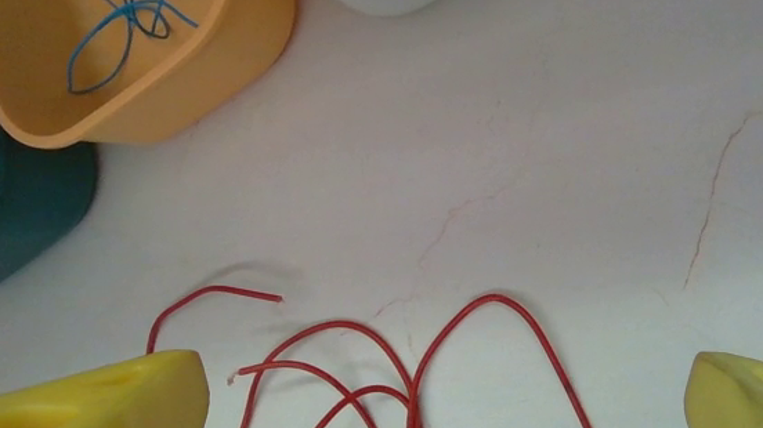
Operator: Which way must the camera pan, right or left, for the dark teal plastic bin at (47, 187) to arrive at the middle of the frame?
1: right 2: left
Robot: 2: left
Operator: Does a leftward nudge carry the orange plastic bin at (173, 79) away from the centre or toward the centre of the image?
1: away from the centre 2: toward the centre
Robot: 1: away from the centre
